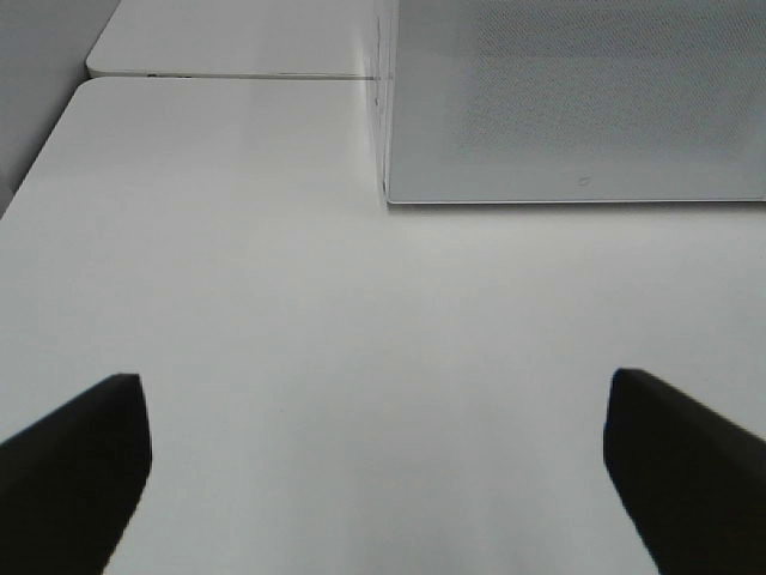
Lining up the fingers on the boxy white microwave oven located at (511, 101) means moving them 11 cm right and 2 cm up.
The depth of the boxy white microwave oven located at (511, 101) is 46 cm.
